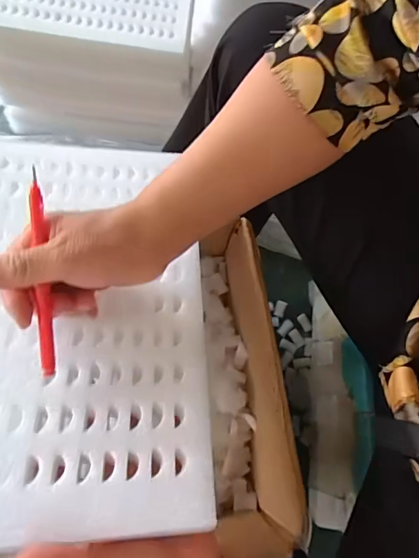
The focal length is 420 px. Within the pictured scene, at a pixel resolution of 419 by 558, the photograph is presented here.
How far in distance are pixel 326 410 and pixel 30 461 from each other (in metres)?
0.39

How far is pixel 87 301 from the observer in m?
0.30

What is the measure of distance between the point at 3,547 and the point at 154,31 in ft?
2.08

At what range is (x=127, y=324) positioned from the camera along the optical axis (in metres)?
0.34

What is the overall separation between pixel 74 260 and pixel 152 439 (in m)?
0.13

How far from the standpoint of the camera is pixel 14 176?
1.333 ft

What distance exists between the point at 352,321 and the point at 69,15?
59.3 cm

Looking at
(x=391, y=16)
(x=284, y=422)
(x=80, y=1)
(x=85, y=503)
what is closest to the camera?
(x=391, y=16)

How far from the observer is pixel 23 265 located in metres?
0.27

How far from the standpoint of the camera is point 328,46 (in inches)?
10.01

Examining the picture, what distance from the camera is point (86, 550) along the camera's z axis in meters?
0.26

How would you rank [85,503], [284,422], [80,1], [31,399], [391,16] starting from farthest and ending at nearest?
[80,1], [284,422], [31,399], [85,503], [391,16]

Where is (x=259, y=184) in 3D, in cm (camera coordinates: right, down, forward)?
(3.7, -6.9, 29.6)

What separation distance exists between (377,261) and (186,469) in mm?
301

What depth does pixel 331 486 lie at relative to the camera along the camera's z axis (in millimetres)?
543

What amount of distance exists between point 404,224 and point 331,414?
264 millimetres

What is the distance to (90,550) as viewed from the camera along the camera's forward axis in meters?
0.26

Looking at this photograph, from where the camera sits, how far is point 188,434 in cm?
30.0

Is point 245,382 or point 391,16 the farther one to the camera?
point 245,382

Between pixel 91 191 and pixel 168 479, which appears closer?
pixel 168 479

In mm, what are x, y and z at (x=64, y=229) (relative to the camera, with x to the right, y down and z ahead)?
(-94, -34, 278)

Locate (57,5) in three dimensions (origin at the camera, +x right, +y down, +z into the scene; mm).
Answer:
(-231, -417, 611)

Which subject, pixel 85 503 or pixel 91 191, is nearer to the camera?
pixel 85 503
